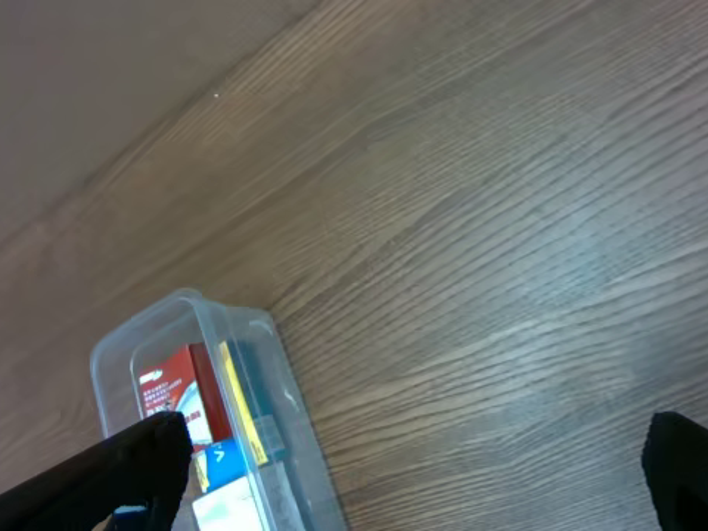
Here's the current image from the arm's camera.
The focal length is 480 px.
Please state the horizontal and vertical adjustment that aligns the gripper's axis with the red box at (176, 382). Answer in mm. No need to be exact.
left: 204 mm and down: 194 mm
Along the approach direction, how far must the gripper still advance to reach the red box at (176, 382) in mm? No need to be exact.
259 mm
